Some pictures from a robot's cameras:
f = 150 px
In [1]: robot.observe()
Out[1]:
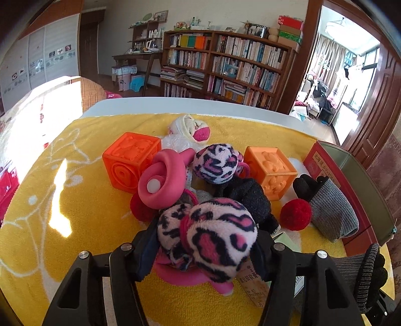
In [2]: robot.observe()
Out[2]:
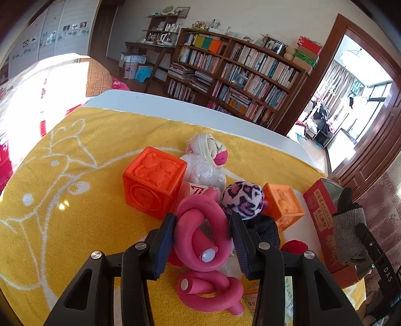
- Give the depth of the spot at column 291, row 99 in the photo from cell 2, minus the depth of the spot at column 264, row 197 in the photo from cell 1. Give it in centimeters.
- 100.7 centimetres
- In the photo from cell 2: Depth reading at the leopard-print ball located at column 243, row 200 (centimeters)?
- approx. 13.7 centimetres
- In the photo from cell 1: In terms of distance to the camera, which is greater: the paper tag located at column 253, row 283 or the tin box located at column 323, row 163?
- the tin box
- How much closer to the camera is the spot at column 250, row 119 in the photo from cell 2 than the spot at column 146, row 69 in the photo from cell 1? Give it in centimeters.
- 70.8 centimetres
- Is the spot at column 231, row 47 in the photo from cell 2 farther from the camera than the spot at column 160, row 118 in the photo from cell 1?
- yes
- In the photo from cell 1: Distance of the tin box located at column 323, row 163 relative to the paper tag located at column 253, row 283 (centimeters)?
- approx. 24.5 centimetres
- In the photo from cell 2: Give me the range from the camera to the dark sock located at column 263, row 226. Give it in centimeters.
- approx. 15.2 centimetres
